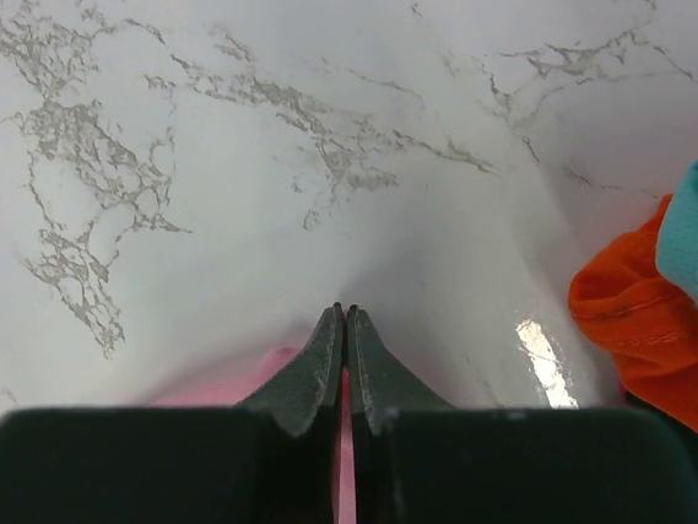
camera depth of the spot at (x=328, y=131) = 15 cm
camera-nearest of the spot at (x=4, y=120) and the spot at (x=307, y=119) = The spot at (x=307, y=119)
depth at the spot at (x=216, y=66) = 16 cm
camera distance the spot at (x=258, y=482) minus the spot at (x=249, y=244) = -12 cm
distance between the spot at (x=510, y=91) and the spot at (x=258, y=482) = 14 cm
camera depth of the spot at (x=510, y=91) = 14 cm
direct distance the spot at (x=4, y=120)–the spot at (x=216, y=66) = 9 cm
